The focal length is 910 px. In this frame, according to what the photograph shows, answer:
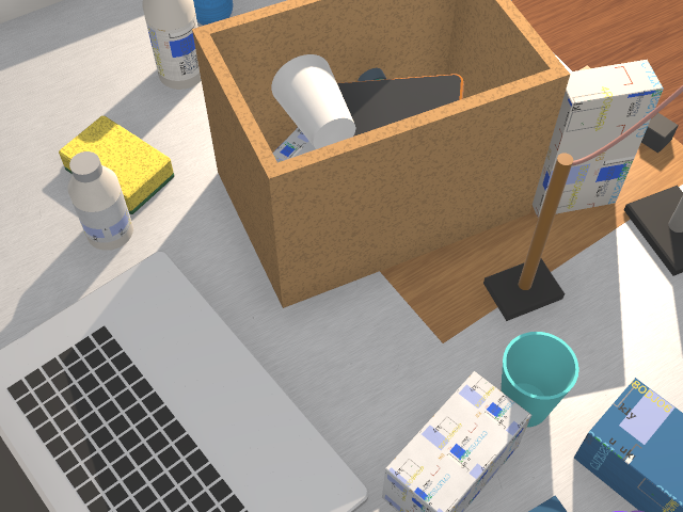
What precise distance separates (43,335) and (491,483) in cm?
47.0

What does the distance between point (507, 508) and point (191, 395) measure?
319 millimetres

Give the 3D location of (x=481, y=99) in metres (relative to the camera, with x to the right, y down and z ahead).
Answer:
(0.127, -0.142, 0.826)

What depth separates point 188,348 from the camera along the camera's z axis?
3.020 ft

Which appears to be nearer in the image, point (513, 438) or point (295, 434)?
point (513, 438)

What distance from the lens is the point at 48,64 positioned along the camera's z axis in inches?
45.51

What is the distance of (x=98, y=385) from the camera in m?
0.90

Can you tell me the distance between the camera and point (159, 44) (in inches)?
42.26

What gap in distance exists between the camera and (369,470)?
33.95 inches

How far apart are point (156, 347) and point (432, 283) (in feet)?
0.97

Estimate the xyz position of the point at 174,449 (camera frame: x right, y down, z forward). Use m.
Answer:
(-0.158, 0.183, 0.861)

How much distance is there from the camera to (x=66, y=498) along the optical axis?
2.740ft

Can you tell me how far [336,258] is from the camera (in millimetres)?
926

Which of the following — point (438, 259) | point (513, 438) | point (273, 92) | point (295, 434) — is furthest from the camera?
point (438, 259)

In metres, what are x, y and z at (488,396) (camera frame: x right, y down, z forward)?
(0.132, 0.126, 0.820)

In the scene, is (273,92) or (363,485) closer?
(363,485)

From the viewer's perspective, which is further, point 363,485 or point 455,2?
point 455,2

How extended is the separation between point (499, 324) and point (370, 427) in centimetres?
17.8

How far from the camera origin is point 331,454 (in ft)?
2.82

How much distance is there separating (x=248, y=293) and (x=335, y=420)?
172 millimetres

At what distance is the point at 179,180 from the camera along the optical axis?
105.3cm

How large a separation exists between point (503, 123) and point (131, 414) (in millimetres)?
452

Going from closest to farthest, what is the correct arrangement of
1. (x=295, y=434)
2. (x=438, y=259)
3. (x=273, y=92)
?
1. (x=295, y=434)
2. (x=273, y=92)
3. (x=438, y=259)
